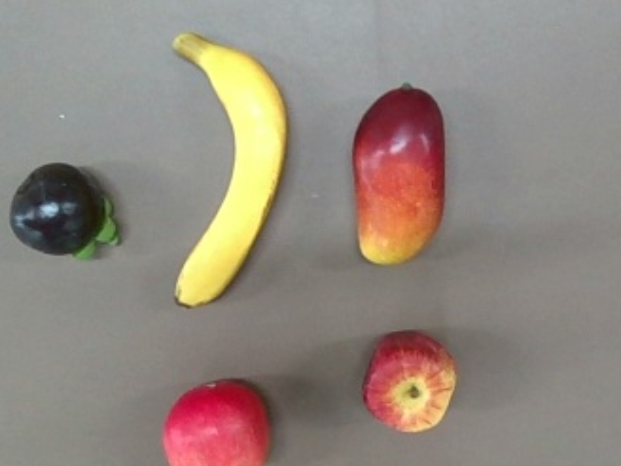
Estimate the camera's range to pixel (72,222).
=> 50.8 centimeters
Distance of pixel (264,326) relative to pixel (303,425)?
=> 8.8 centimeters
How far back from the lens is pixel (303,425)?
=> 57.8 centimeters
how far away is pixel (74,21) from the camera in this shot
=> 52.7 centimeters
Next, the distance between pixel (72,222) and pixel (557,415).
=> 39.2 centimeters
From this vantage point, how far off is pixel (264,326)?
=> 56.4 centimeters
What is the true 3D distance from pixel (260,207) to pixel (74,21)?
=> 17.8 centimeters
